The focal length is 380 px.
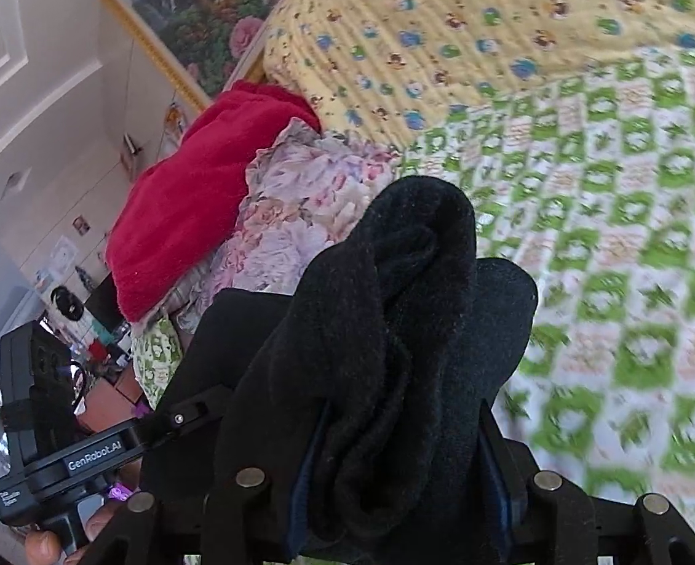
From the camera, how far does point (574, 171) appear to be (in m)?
0.32

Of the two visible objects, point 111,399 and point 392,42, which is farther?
point 111,399

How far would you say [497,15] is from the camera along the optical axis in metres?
0.36

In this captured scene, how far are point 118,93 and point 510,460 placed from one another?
2.54 metres

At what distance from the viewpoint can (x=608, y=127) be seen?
29.3 cm

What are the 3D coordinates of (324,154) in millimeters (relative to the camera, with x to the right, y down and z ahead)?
(-44, -221, 629)

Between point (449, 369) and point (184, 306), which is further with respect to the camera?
point (184, 306)

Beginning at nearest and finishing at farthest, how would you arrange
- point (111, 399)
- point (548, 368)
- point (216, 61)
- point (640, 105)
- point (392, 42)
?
point (548, 368) < point (640, 105) < point (392, 42) < point (216, 61) < point (111, 399)

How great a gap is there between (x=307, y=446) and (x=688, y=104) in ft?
1.35

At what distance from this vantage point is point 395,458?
0.09 meters

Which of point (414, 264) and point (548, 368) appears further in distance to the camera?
point (548, 368)

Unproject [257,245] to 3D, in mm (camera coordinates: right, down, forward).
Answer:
(-145, -60, 596)

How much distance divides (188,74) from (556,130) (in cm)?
140.0

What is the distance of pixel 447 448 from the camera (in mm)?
91

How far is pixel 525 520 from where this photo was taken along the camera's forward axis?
0.200 feet

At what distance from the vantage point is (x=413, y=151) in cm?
57.0

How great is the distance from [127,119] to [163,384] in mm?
2139

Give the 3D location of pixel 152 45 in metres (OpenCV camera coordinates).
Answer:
(-0.846, -0.992, 1.202)

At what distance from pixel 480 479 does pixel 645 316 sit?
0.600 feet

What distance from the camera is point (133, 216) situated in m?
0.62

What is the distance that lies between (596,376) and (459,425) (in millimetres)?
147

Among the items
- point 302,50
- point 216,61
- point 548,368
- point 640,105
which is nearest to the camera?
point 548,368

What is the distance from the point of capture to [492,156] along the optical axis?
431mm
